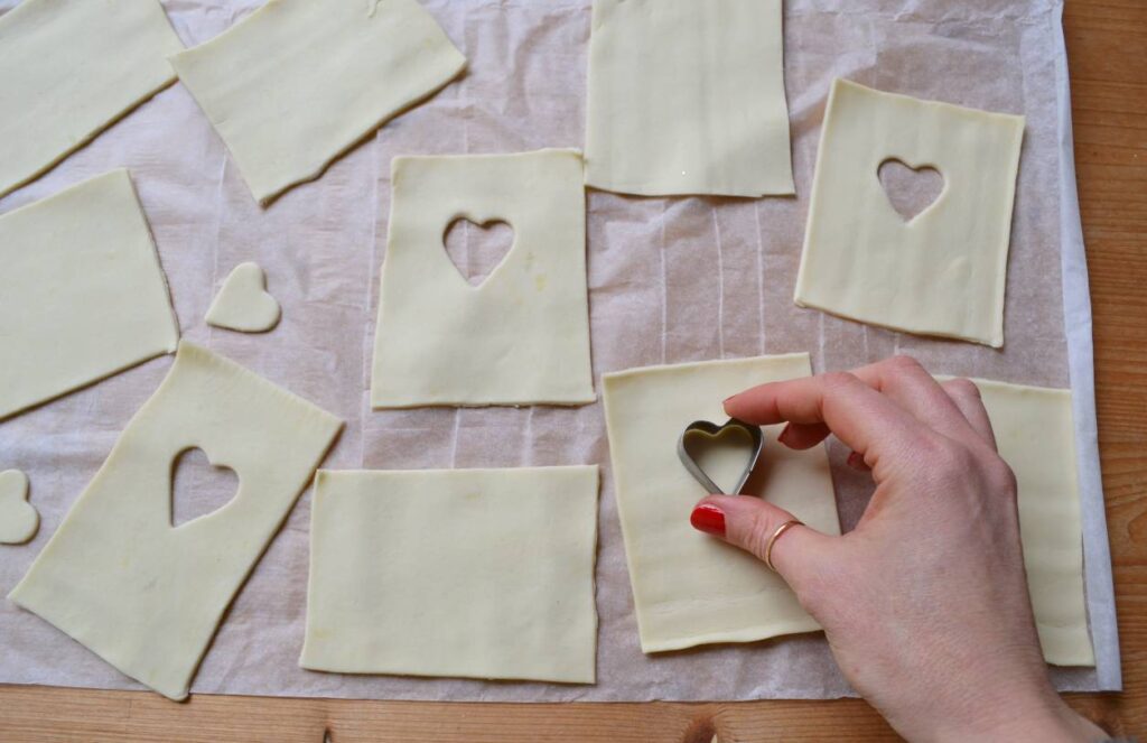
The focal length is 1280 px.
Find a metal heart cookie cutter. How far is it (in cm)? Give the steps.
Position in the image: (714, 435)
Endpoints: (677, 455), (763, 445)
Span in pixels = √((763 - 677)² + (455 - 445)²) = 87 px
Physical span ≈ 2.9 cm
Depth = focal length · physical span / span in pixels = 1280 · 2.9 / 87 = 42.7 cm
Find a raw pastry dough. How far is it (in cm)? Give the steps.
Position in the image: (192, 560)
Endpoints: (89, 647), (268, 381)
Span in pixels = √((268 - 89)² + (647 - 381)²) = 321 px
Physical span ≈ 10.9 cm
Depth = focal length · physical span / span in pixels = 1280 · 10.9 / 321 = 43.5 cm
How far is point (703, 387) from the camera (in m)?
0.446
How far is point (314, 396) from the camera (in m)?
0.450
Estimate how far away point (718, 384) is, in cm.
44.6
